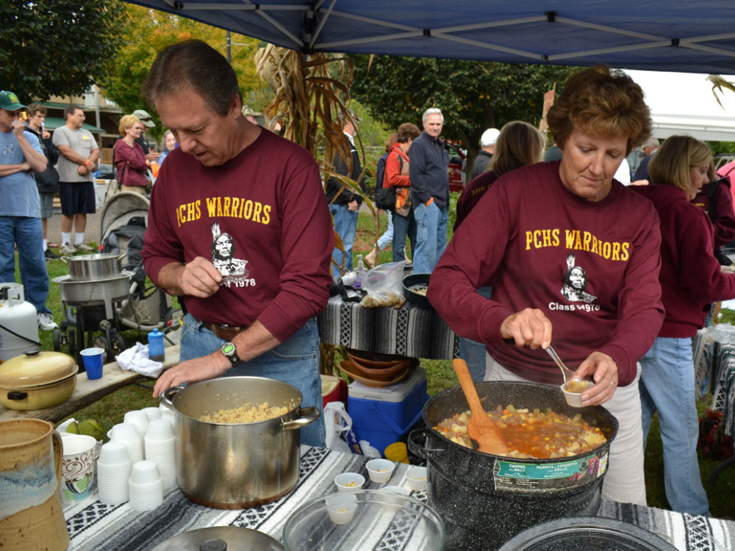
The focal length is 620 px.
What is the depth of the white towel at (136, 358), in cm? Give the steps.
Opposite edges: (117, 355), (163, 369)
Physical size parallel to the image plane ≈ 30.2 cm
Apparent size = sqrt((163 - 117)^2 + (369 - 355)^2) = 48 px
Depth = focal length * physical size / apparent size = 620 * 30.2 / 48 = 390.1 cm
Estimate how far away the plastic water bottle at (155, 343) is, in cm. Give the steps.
Opposite edges: (155, 329), (157, 361)
Physical size parallel to the image plane ≈ 21.2 cm
Apparent size = sqrt((157 - 155)^2 + (361 - 329)^2) = 32 px
Depth = focal length * physical size / apparent size = 620 * 21.2 / 32 = 410.8 cm
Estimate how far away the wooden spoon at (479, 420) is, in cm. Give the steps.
Opposite edges: (454, 358), (499, 455)
Physical size parallel to the image plane ≈ 24.8 cm
Apparent size = sqrt((499 - 454)^2 + (455 - 358)^2) = 107 px
Depth = focal length * physical size / apparent size = 620 * 24.8 / 107 = 143.7 cm
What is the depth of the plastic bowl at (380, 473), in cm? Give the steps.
Opposite edges: (365, 465), (395, 465)
Physical size parallel to the image plane ≈ 8.3 cm
Apparent size = 395 - 365 = 30 px
Depth = focal length * physical size / apparent size = 620 * 8.3 / 30 = 171.5 cm
